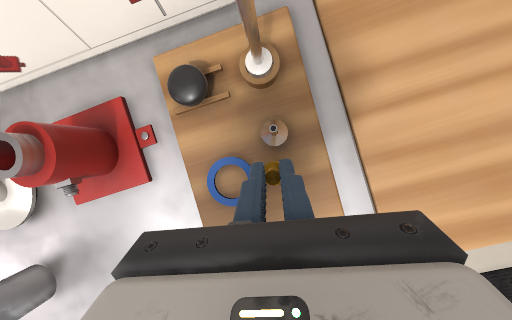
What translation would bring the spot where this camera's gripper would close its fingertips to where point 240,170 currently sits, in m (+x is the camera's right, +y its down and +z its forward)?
(-0.032, 0.003, 0.051)

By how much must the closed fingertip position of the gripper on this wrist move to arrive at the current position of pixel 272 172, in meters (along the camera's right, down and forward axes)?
(0.000, 0.001, -0.005)

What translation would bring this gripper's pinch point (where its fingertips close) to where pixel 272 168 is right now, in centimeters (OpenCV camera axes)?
(0.1, -0.1, 0.7)

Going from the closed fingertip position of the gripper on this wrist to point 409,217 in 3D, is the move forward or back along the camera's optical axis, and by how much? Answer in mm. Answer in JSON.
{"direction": "back", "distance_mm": 96}

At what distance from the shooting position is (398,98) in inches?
7.93

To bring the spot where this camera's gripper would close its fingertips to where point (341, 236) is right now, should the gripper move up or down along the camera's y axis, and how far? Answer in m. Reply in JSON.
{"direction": "down", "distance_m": 0.017}

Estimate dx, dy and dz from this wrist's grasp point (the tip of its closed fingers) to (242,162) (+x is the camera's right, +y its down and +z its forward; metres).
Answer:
(-0.029, -0.006, 0.046)

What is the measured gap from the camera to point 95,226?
0.255m

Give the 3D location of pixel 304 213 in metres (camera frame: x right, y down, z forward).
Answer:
(0.024, 0.027, 0.094)

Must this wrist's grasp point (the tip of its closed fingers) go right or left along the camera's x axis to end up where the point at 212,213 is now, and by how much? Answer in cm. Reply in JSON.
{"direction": "left", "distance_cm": 6.5}

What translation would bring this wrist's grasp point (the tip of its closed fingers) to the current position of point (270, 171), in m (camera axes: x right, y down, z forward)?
(-0.002, 0.000, -0.005)

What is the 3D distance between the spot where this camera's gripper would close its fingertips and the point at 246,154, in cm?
5.7

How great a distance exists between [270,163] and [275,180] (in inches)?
1.06

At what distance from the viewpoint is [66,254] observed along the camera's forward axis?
0.263 meters

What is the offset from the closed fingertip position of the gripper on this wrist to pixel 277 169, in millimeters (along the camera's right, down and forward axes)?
(5, -1, 8)

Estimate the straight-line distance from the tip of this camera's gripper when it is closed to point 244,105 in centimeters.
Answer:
8.7

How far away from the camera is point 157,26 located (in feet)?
0.711

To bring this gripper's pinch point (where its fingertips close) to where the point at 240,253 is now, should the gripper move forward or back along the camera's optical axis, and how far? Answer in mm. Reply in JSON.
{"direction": "back", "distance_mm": 99}
